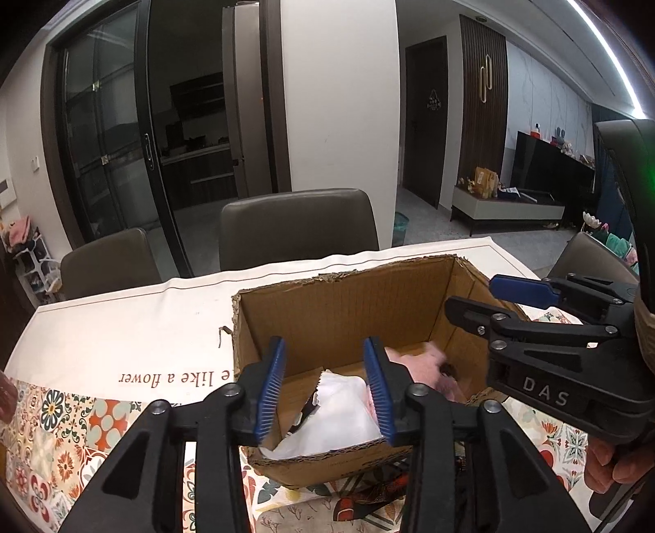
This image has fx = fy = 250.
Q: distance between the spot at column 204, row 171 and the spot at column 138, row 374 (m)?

3.05

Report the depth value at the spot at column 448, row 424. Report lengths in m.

0.06

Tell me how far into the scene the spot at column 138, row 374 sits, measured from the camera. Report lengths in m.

0.29

